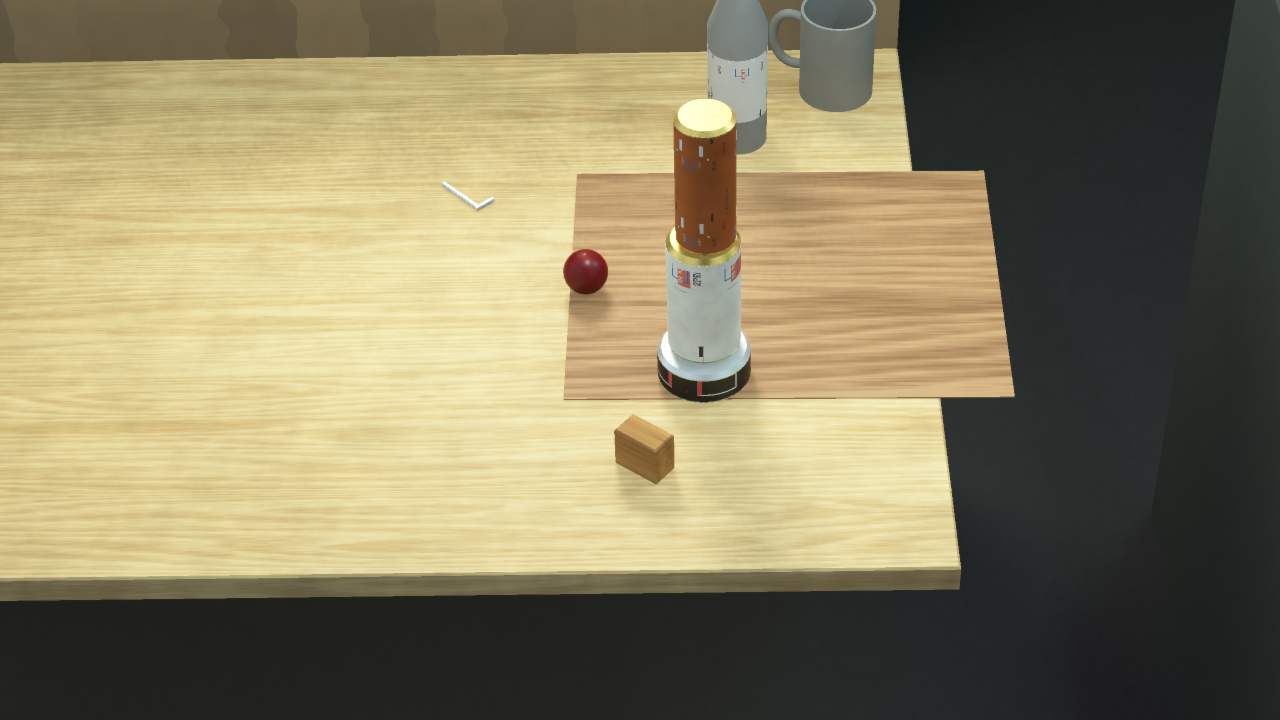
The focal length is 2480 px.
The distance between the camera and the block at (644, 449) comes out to 2.14 m.
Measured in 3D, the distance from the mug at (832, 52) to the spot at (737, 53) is 0.13 m.
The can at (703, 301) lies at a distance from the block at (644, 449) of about 0.14 m.
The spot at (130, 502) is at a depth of 2.16 m.
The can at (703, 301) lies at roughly 2.17 m from the camera.
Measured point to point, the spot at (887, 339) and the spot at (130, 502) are 0.70 m apart.
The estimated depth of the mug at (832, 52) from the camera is 2.51 m.
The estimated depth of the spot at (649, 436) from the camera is 2.15 m.
